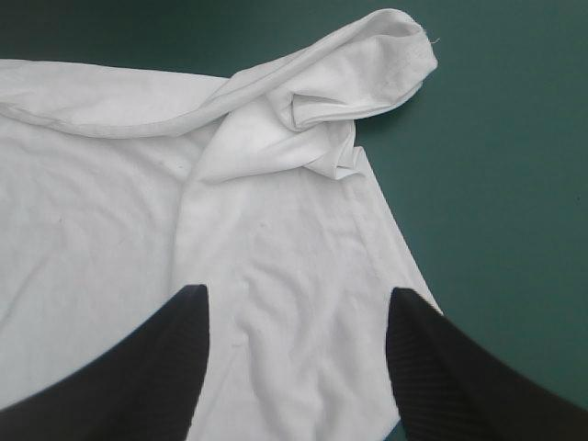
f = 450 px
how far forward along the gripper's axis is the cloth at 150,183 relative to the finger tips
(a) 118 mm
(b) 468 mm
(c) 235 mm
c
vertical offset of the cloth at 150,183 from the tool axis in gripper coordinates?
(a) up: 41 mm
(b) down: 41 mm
b
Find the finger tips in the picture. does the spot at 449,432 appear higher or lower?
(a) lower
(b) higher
a
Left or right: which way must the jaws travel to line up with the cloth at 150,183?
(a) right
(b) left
b
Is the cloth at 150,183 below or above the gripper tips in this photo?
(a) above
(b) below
a
